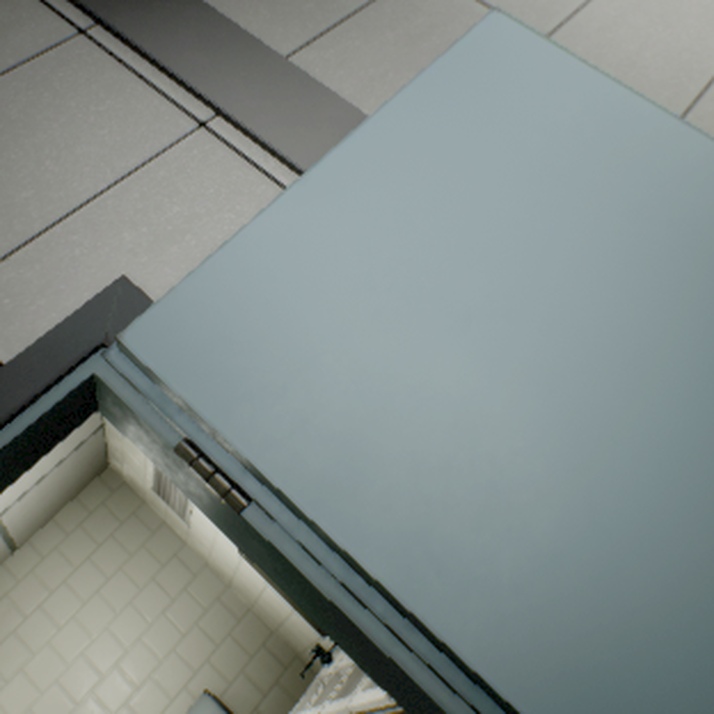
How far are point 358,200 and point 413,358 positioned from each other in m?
0.40

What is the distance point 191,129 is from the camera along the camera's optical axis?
1.86 meters

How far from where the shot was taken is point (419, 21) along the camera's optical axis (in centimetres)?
229

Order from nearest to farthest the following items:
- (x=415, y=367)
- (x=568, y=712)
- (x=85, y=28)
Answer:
(x=568, y=712), (x=415, y=367), (x=85, y=28)

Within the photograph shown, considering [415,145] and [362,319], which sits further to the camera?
[415,145]

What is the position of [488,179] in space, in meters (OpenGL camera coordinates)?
(0.31, 0.44, -1.78)

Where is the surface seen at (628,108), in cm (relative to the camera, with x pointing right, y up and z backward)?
(70, 66, -196)

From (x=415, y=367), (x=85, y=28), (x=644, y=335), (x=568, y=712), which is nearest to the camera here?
(x=568, y=712)

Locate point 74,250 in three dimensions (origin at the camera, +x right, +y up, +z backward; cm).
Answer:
(-66, 25, -161)

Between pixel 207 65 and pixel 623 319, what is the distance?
126 cm

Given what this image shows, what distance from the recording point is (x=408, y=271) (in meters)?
1.63

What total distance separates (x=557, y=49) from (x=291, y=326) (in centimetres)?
115

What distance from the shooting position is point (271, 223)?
5.30 feet

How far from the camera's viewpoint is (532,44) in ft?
6.57

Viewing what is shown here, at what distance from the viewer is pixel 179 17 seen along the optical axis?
2009mm

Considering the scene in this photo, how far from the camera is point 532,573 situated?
56.1 inches

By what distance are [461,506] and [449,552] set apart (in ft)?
0.29

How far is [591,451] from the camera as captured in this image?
1543 mm

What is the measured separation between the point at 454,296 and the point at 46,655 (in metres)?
5.34

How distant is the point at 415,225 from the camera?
168 cm

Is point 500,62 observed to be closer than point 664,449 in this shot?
No

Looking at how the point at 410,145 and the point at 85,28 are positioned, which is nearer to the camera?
the point at 410,145

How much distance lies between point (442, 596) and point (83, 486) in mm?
5412
